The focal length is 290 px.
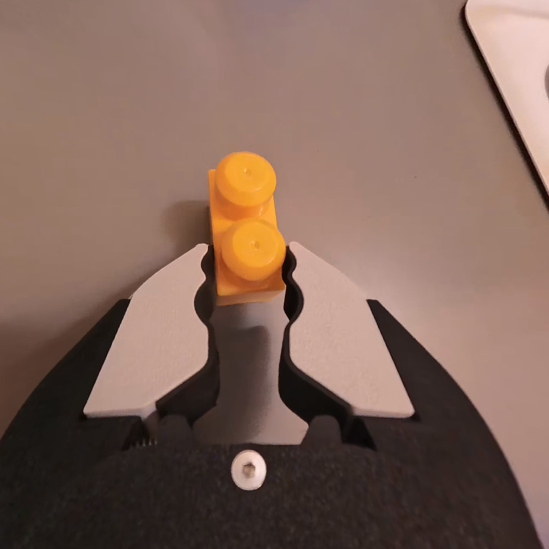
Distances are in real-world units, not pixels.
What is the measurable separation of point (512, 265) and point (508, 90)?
0.140m

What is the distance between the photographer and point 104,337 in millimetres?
76

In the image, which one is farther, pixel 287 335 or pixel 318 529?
pixel 287 335

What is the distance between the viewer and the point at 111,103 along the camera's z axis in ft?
0.566

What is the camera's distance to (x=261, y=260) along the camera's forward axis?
11.3cm

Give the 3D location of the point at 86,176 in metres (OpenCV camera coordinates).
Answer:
(-0.113, -0.058, 0.161)

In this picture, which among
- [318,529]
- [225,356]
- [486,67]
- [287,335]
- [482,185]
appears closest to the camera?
[318,529]

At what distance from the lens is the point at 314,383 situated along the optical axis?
2.74 inches

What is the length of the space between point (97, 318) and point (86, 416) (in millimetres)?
108

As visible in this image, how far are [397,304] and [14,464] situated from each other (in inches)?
7.45

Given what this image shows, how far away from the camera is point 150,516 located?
44 mm

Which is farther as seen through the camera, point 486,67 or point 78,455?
point 486,67

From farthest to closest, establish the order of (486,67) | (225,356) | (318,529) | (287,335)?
(486,67), (225,356), (287,335), (318,529)

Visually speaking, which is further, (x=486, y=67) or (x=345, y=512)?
(x=486, y=67)

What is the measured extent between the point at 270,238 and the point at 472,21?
0.283m

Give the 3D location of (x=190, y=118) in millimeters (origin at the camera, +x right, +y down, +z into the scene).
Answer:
(-56, -103, 183)

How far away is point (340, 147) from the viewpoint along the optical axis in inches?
8.03

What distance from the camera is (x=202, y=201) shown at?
0.575 ft

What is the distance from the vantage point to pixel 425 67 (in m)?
0.234

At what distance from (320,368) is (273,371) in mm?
100

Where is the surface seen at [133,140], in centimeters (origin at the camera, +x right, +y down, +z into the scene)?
(-8.9, -8.4, 17.2)

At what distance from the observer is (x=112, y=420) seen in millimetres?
59

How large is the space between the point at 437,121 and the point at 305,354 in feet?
0.759
